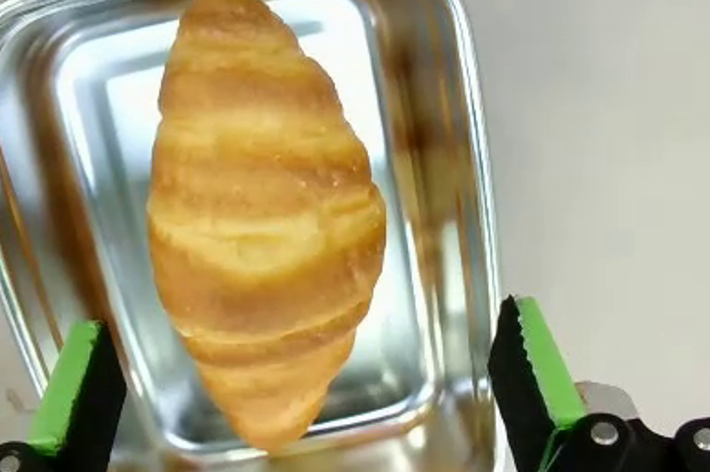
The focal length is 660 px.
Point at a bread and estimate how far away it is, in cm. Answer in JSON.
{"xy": [264, 216], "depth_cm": 14.2}
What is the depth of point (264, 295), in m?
0.145
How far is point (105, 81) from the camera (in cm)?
18.9
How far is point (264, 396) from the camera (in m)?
0.155
